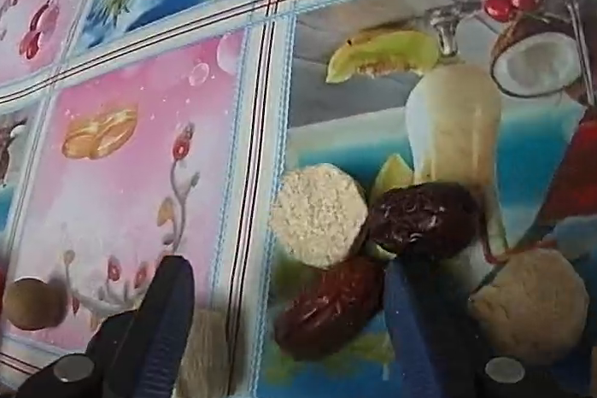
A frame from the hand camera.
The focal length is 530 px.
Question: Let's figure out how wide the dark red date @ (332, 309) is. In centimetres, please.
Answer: 1.7 centimetres

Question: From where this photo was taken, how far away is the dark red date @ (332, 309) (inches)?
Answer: 4.9 inches

